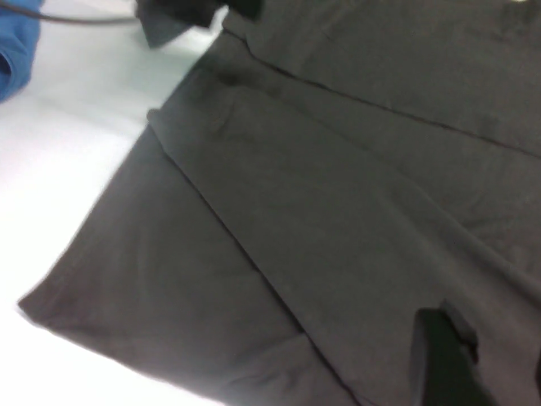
Distance of the surface at 316,128 from the lens? Roughly is fine. Tell me briefly. The camera sees the surface at 316,128 at a depth of 497 millimetres.
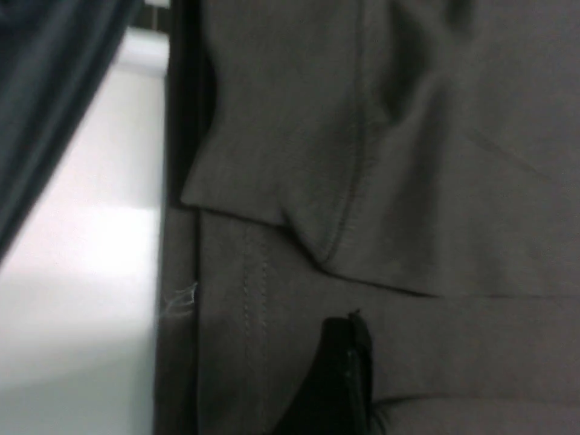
Distance of the surface at 363,18 from the lens? Roughly is fine. Tell me briefly. The camera sees the surface at 363,18 at a depth of 181 millimetres.
